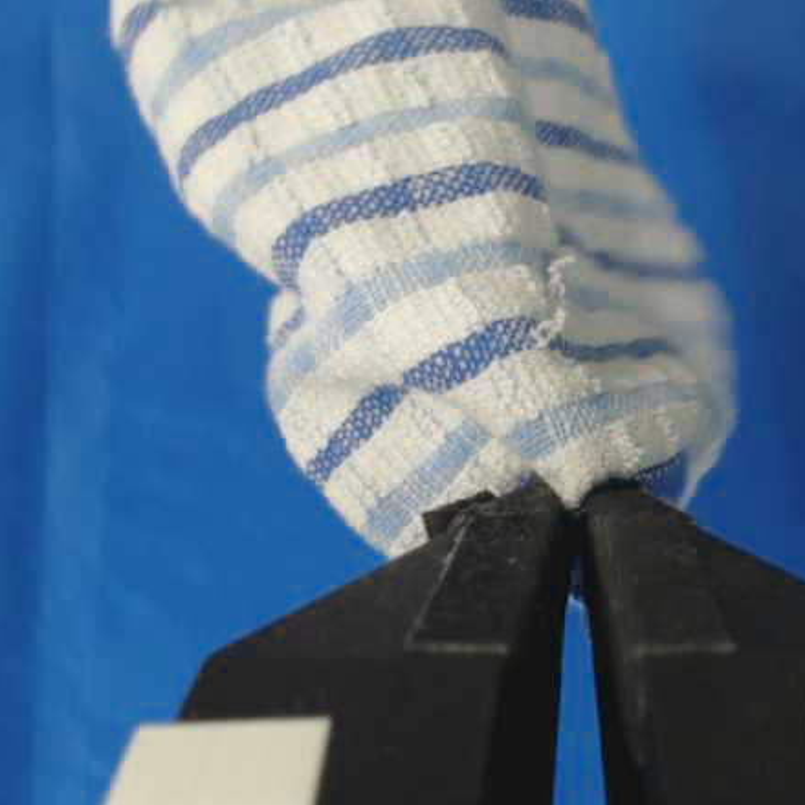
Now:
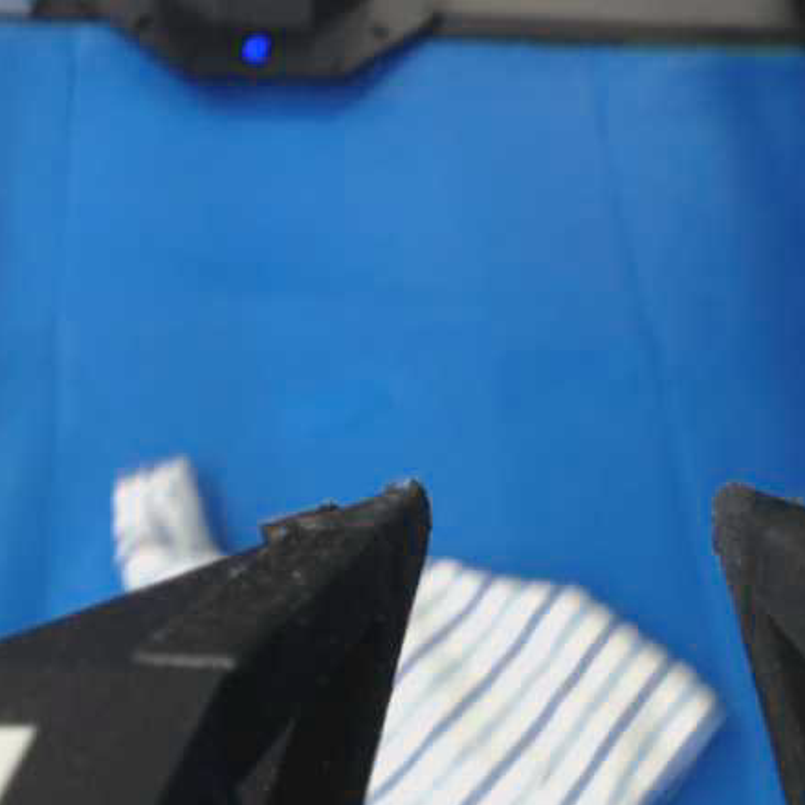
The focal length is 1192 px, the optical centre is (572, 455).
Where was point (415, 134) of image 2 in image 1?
out of view
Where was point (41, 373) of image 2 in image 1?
[37, 127]
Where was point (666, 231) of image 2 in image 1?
out of view
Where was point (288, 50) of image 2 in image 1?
out of view
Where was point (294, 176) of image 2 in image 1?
out of view
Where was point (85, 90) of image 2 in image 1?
out of view
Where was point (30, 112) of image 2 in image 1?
out of view
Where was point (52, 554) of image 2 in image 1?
[51, 359]
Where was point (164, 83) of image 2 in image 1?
out of view
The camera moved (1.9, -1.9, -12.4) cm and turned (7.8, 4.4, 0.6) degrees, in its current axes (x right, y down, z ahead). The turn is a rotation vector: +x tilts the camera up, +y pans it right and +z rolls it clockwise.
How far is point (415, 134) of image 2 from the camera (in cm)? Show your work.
Match in image 1: out of view, so can't triangulate
Depth by eye ≈ 64.1 cm
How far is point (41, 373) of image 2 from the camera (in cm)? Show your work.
Match in image 1: (37, 127)
Lens distortion: small
Without the rotation = (37, 127) rotated by (-7.8, -4.4, -0.6) degrees = (-63, 293)
Shift in x = -63 − 41 = -104 px
Pixels from centre = -63 − 572 = -635 px
Depth = (focal length × move right − pixels from centre × move ahead) / shift = (1192 × 1.9 − (-635) × (-12.4)) / (-104) = (2264.8 − 7874) / (-104) = -5609.2 / (-104) = 53.9 cm
